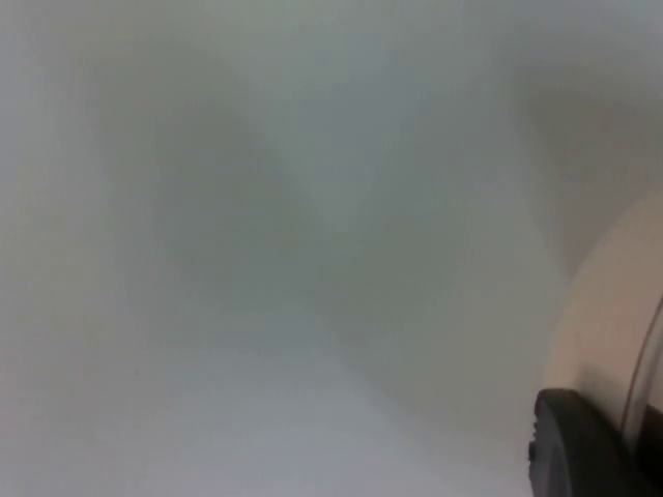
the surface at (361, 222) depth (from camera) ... 9.0 inches
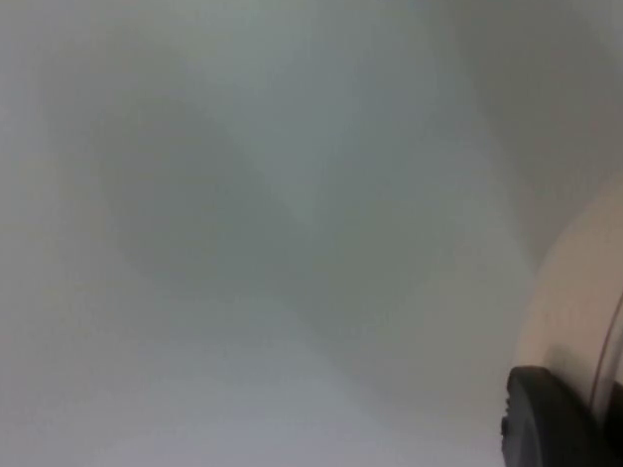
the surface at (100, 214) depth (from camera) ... 9.2 inches
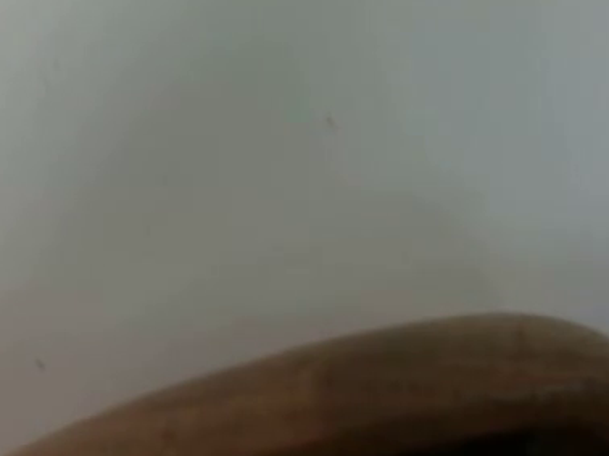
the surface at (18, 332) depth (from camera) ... 4.9 inches
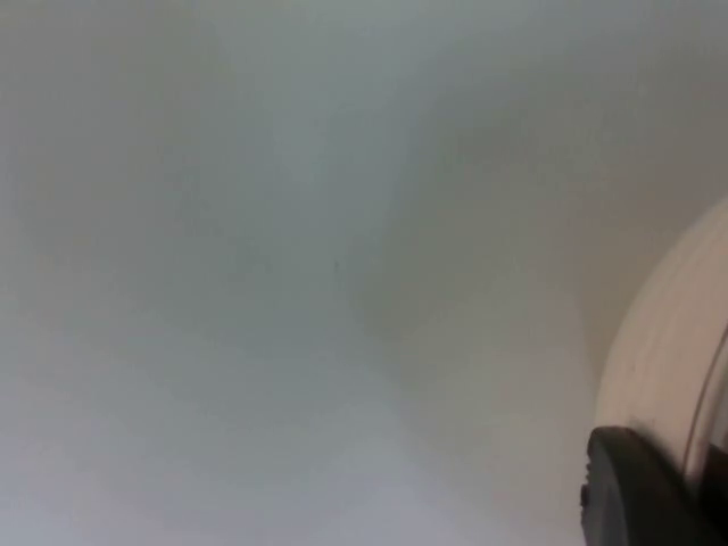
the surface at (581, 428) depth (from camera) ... 7.4 inches
